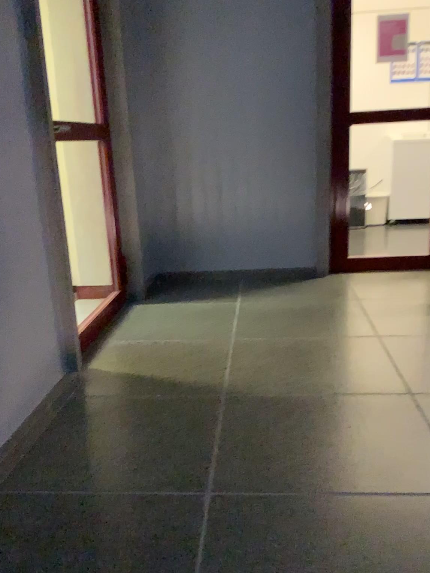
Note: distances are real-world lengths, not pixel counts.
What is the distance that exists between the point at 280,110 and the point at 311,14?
601mm

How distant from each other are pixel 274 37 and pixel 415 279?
1834mm

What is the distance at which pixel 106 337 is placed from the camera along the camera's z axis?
10.3 ft

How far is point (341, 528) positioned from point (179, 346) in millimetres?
1553

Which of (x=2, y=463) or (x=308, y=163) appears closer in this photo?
(x=2, y=463)

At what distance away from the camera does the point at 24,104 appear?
2.16 metres

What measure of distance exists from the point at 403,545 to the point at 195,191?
3095 mm

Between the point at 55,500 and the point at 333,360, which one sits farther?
the point at 333,360

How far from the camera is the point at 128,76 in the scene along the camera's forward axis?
4.03m

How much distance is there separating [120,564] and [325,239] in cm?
312

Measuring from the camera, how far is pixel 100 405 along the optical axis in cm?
232

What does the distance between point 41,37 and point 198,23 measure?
194cm

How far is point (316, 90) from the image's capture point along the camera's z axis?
3918 mm

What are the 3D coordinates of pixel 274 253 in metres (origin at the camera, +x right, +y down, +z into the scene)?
(0.43, -0.23, 4.25)

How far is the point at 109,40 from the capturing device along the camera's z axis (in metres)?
3.66

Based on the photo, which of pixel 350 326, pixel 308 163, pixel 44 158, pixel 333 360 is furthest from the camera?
pixel 308 163

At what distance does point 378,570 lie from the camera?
137 cm

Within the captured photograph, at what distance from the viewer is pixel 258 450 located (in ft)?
6.35

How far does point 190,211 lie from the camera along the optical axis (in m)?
4.23

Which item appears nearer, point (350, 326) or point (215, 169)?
point (350, 326)

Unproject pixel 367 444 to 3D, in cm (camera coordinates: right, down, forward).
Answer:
(50, 52, 194)

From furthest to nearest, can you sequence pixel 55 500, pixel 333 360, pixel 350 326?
pixel 350 326 > pixel 333 360 > pixel 55 500

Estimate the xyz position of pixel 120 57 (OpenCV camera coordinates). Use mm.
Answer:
(-625, -1514, 3960)
